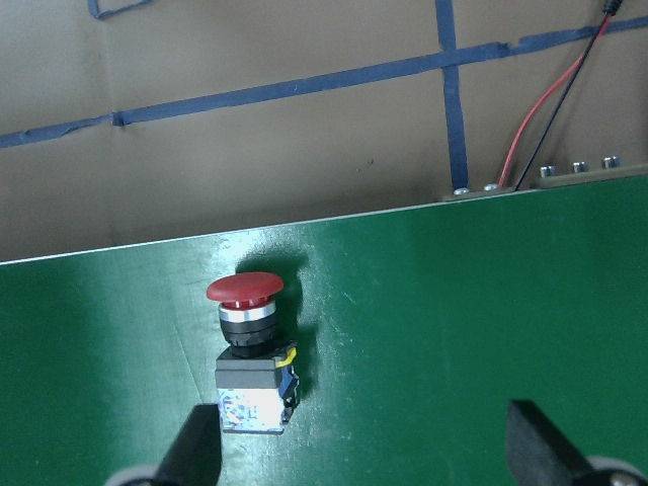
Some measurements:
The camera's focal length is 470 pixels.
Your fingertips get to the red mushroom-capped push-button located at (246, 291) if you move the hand 53 millimeters left, 24 millimeters up and 86 millimeters forward.
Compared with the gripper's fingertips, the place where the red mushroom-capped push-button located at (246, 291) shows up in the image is higher.
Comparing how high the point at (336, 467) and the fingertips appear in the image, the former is lower.
